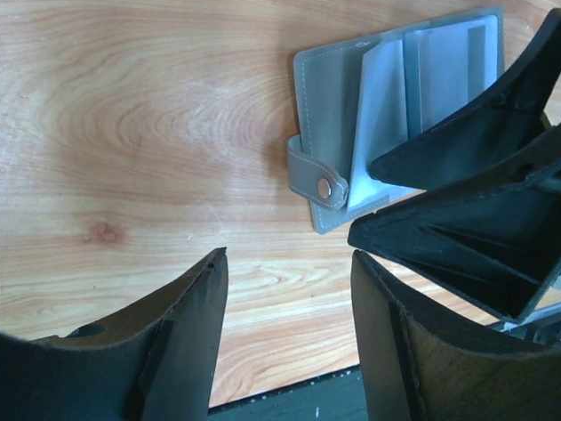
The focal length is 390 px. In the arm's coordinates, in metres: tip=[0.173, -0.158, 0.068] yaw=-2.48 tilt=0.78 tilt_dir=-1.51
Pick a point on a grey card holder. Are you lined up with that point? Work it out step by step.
Grey card holder: at (386, 82)
Spot straight below the gripper: (230, 214)
Gap right in the picture ≈ 0.090 m
Gap up in the picture ≈ 0.070 m
Picture right, in the arm's axes = (cos(yaw), sin(yaw)) = (cos(-2.48), sin(-2.48)) = (-0.789, -0.614)
Picture up, in the arm's axes = (-sin(yaw), cos(yaw)) = (0.614, -0.789)
Move = gap right · picture right + gap up · picture up = 0.090 · (-0.789, -0.614) + 0.070 · (0.614, -0.789) = (-0.028, -0.110) m
Goal = tip + move = (0.173, -0.158) + (-0.028, -0.110) = (0.145, -0.268) m
Length of the move = √((-0.028)² + (-0.110)²) = 0.114 m
Lined up (within 0.02 m)? 0.114 ≥ 0.02, so no
